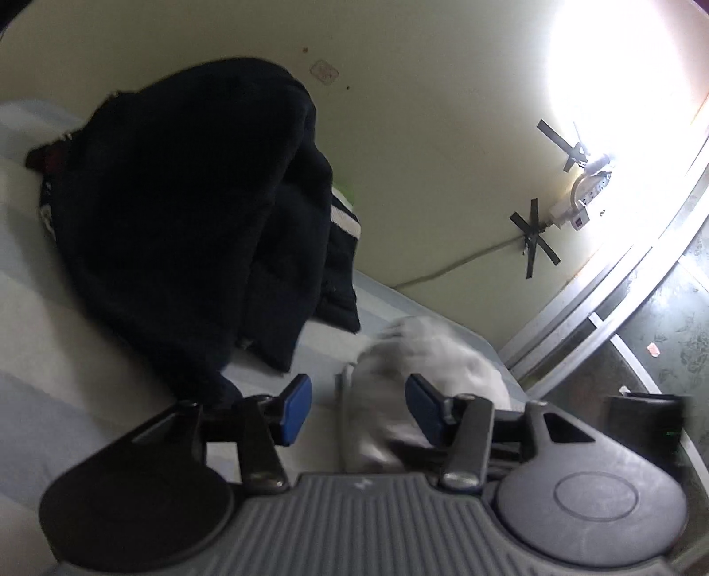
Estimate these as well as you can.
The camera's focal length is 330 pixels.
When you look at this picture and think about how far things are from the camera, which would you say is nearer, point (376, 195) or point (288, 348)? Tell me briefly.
Going with point (288, 348).

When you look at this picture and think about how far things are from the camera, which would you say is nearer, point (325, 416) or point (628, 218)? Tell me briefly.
Going with point (325, 416).

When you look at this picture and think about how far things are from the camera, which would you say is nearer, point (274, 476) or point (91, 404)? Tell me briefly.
Going with point (274, 476).

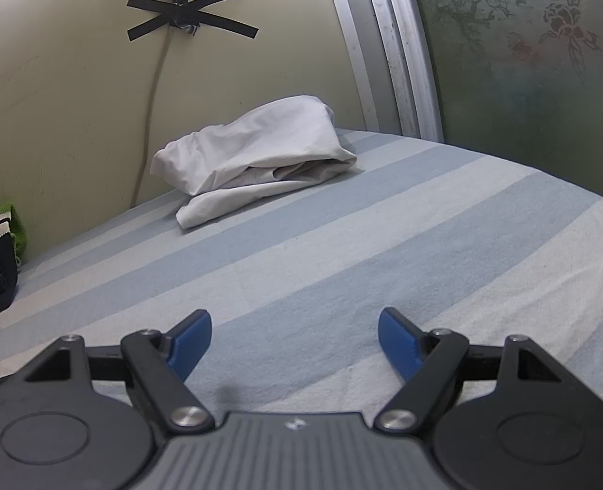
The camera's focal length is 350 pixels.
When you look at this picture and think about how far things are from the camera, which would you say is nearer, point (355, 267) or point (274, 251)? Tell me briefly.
Going with point (355, 267).

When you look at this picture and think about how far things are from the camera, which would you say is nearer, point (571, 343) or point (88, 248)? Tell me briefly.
Going with point (571, 343).

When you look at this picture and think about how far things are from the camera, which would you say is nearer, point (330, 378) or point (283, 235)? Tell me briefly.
Going with point (330, 378).

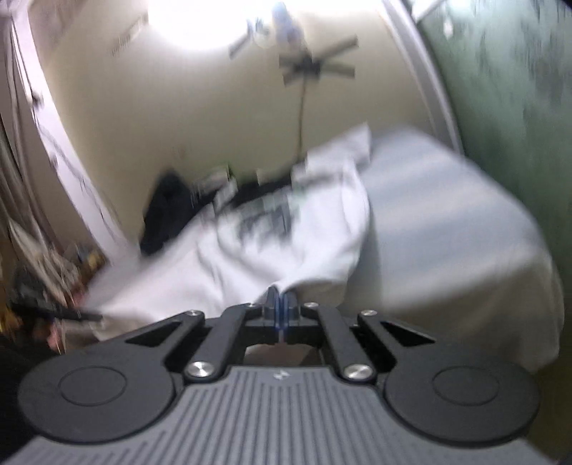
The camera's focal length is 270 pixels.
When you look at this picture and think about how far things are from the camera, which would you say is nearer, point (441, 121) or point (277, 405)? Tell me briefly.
Going with point (277, 405).

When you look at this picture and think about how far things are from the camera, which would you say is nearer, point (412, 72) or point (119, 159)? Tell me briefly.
Going with point (412, 72).

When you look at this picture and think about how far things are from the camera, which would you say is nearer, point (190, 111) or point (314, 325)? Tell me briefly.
Going with point (314, 325).

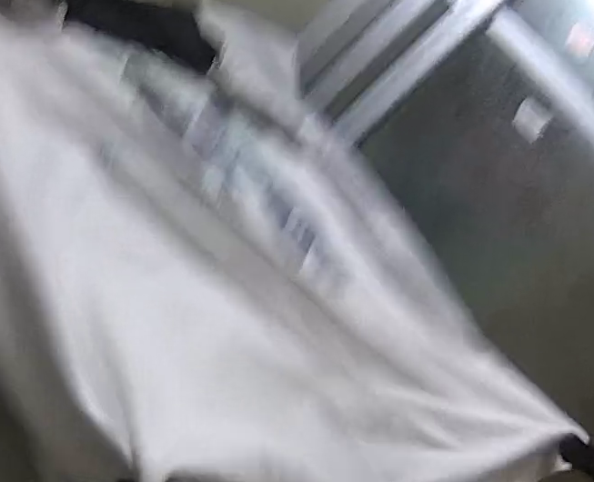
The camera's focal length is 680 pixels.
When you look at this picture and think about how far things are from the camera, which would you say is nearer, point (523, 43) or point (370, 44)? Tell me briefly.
Going with point (523, 43).

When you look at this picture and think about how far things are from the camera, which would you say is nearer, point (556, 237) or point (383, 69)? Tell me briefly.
Going with point (556, 237).

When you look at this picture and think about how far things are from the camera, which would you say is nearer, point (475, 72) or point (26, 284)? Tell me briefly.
Going with point (26, 284).

